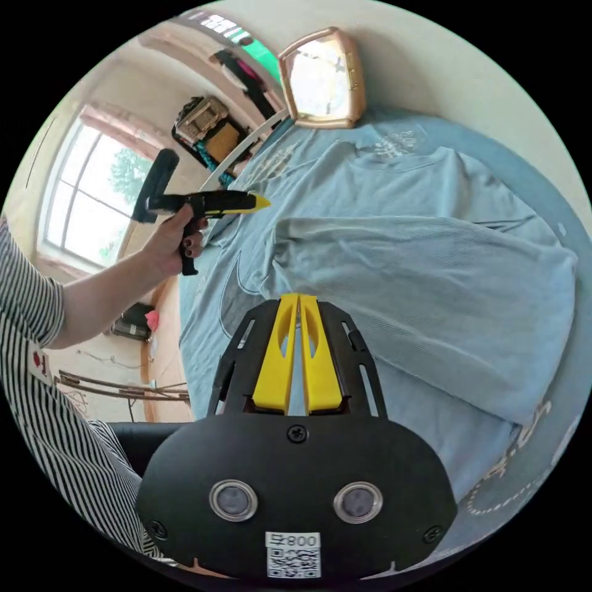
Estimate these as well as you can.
Input: Estimate the extra distance from the camera to pixel (243,226) compared with pixel (429,221). Report lengths in mm. Digits only.
Output: 273
Input: Where along the depth axis is pixel (361,269), counting from the camera (mm)? Digits only.
Output: 244
Input: Find the difference in distance from the camera, pixel (190,161) versus pixel (385,388). Report lengths in mm. Digits only.
Output: 1786
Input: Which is nearest the camera out of pixel (255,427) and pixel (344,192)?
Output: pixel (255,427)
Input: Now find how far pixel (344,192) is from pixel (243,226). Report lengths in mm. Digits only.
Output: 305
